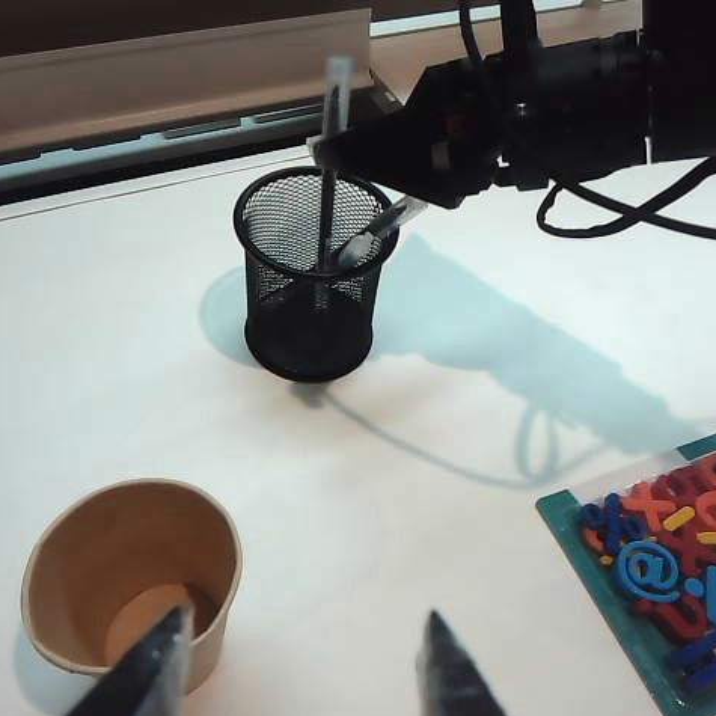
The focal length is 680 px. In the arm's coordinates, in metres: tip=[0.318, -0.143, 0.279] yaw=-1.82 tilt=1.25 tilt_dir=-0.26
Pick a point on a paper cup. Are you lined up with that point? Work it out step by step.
Paper cup: at (130, 588)
Spot straight below the gripper: below the picture
Offset right in the picture ~ -0.092 m
Offset up in the picture ~ 0.101 m
Picture right, in the arm's axes = (cos(yaw), sin(yaw)) = (cos(-1.82), sin(-1.82)) = (-0.247, -0.969)
Picture up, in the arm's axes = (-sin(yaw), cos(yaw)) = (0.969, -0.247)
Move = offset right * picture right + offset up * picture up = -0.092 * (-0.247, -0.969) + 0.101 * (0.969, -0.247) = (0.121, 0.064) m
Target = tip + move = (0.318, -0.143) + (0.121, 0.064) = (0.439, -0.079) m
Distance to move = sqrt(0.121**2 + 0.064**2) = 0.137 m
Lined up (within 0.02 m)? 0.137 >= 0.02, so no
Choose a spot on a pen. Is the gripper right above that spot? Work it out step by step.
Pen: at (326, 166)
Spot straight below the gripper: below the picture
Offset right in the picture ~ -0.012 m
Offset up in the picture ~ 0.270 m
Picture right, in the arm's axes = (cos(yaw), sin(yaw)) = (cos(-1.82), sin(-1.82)) = (-0.247, -0.969)
Picture up, in the arm's axes = (-sin(yaw), cos(yaw)) = (0.969, -0.247)
Move = offset right * picture right + offset up * picture up = -0.012 * (-0.247, -0.969) + 0.270 * (0.969, -0.247) = (0.265, -0.055) m
Target = tip + move = (0.318, -0.143) + (0.265, -0.055) = (0.583, -0.198) m
Distance to move = sqrt(0.265**2 + (-0.055)**2) = 0.271 m
Lined up (within 0.02 m)? 0.271 >= 0.02, so no
